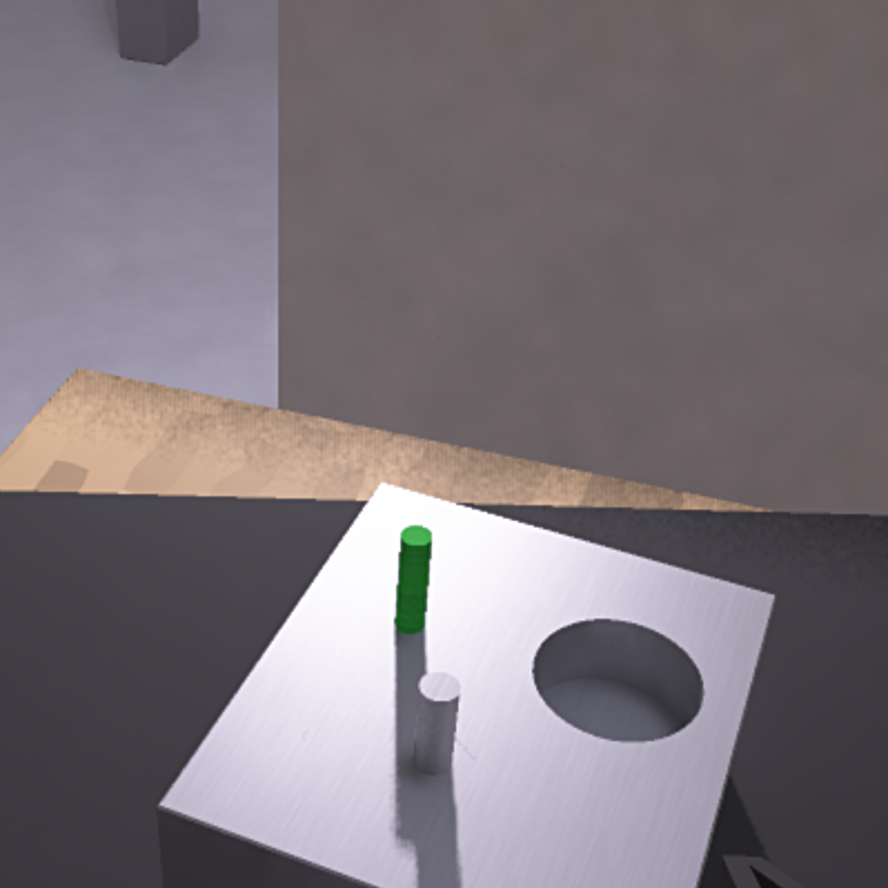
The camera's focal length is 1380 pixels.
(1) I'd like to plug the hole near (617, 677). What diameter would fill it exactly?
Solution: 0.03 m
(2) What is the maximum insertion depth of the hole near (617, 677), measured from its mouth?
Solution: 0.02 m
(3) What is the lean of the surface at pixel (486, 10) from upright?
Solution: 0°
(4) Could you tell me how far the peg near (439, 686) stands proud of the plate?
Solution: 0.02 m
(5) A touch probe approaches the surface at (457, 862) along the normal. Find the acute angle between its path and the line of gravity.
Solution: 0°
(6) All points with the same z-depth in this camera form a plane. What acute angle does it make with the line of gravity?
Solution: 36°
